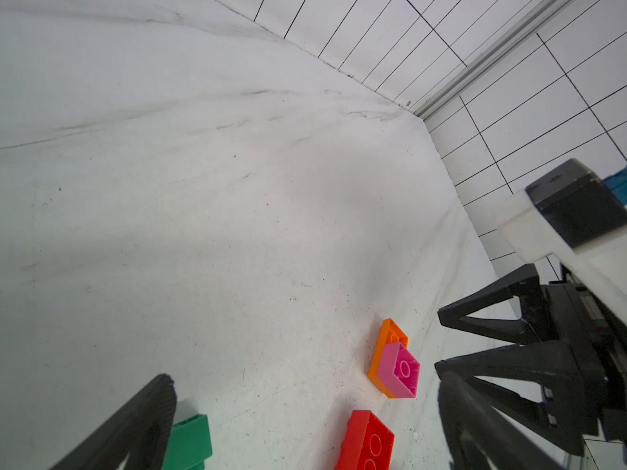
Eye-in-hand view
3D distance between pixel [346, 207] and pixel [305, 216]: 3.0 in.
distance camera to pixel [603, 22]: 20.4 in.
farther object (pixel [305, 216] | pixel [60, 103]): Pixel [305, 216].
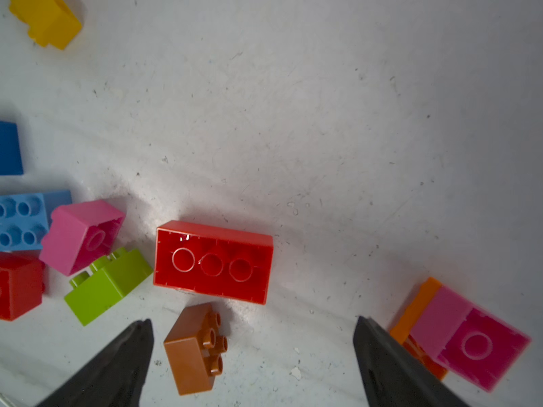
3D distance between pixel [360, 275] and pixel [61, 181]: 7.8 in.
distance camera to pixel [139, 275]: 5.2 in.
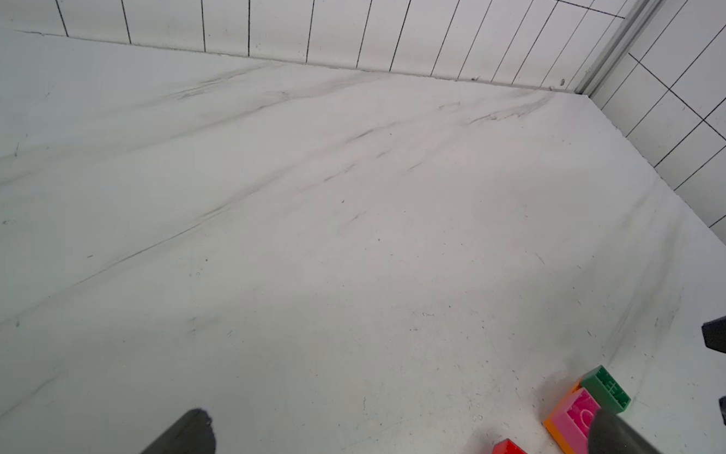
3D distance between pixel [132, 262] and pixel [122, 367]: 2.8 in.
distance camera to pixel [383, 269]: 13.1 in.
